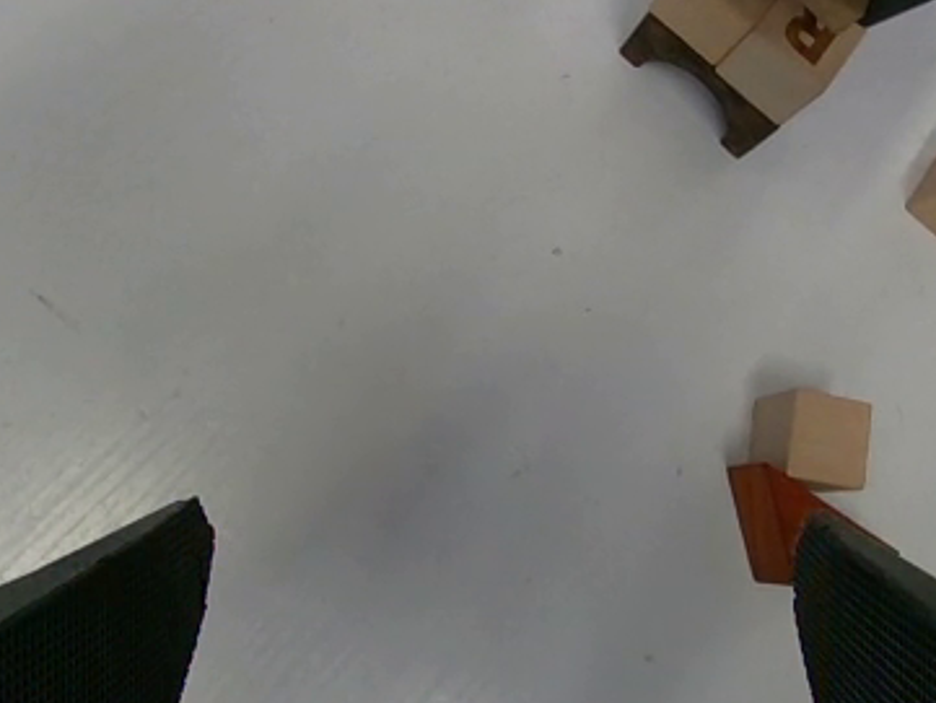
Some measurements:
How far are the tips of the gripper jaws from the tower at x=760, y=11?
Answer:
22.7 cm
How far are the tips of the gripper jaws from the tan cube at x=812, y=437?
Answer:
21.2 cm
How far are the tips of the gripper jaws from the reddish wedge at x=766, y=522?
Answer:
21.1 cm
